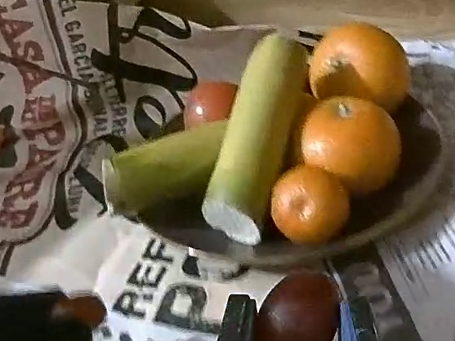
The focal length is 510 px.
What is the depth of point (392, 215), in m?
0.253
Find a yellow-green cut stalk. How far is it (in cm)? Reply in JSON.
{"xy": [249, 163], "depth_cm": 24.9}
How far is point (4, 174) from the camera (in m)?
0.386
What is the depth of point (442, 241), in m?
0.254
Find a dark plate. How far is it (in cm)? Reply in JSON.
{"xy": [376, 214], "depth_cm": 25.7}
